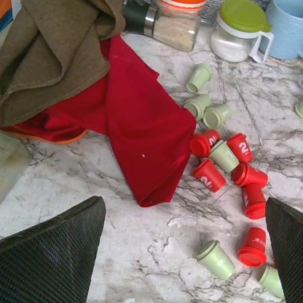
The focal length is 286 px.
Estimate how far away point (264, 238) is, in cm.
36.4
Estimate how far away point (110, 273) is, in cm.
33.4
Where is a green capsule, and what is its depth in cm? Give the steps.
Position in the image: (216, 260)
Opposite edges: (204, 244), (226, 279)
Apparent span = sqrt((226 - 204)^2 + (279 - 244)^2) = 41 px
True span ≈ 4.9 cm
Depth = focal length * true span / apparent span = 286 * 4.9 / 41 = 34.2 cm
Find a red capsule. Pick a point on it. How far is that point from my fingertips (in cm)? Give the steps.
Where the fingertips would meet: at (175, 202), depth ≈ 15.0 cm
Red capsule: at (253, 247), depth ≈ 34.9 cm
Forward = object depth - fingertip depth = 34.9 - 15.0 = 19.9 cm
Right of the fingertips ≈ 8.7 cm
Down from the fingertips ≈ 7.9 cm
Distance = sqrt(forward^2 + right^2 + down^2) = sqrt(19.9^2 + 8.7^2 + 7.9^2) = 23.1 cm
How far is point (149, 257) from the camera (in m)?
0.350
